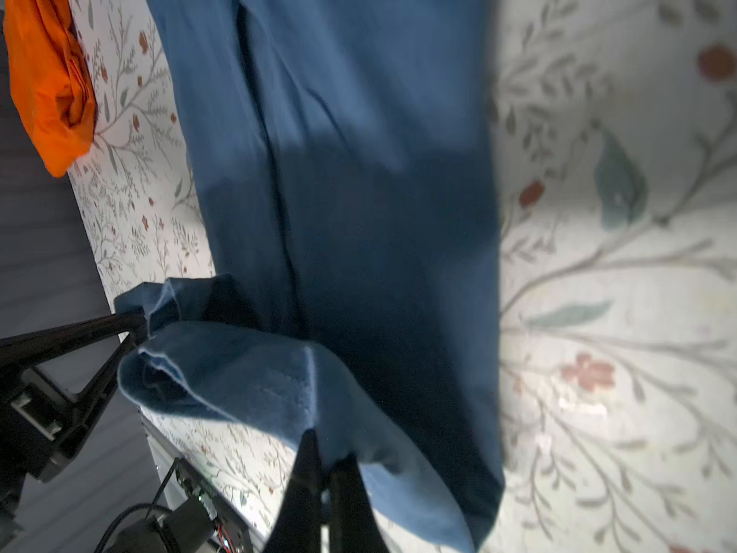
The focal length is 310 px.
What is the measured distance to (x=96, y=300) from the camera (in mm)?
546

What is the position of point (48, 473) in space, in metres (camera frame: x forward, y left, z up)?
(0.141, 0.165, -0.096)

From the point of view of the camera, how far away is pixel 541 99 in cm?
11.5

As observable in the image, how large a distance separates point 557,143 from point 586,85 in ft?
0.055

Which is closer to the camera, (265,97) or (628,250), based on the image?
(628,250)

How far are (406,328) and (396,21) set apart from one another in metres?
0.127

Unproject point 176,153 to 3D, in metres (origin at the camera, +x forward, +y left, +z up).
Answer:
(0.255, 0.172, 0.103)

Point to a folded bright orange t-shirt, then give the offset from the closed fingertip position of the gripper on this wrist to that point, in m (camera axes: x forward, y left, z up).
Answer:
(49,86), offset (0.213, 0.354, 0.254)

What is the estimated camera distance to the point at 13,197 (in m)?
0.438

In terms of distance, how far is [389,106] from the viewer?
13.3 cm

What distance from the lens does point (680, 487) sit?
5.05 inches

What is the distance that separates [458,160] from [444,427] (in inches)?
4.91

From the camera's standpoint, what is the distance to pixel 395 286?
0.159 m

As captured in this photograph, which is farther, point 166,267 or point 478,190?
point 166,267

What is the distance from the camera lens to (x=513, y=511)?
0.556 feet

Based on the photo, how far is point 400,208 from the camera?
146mm

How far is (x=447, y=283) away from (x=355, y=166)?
0.067m

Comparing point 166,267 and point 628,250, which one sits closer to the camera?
point 628,250
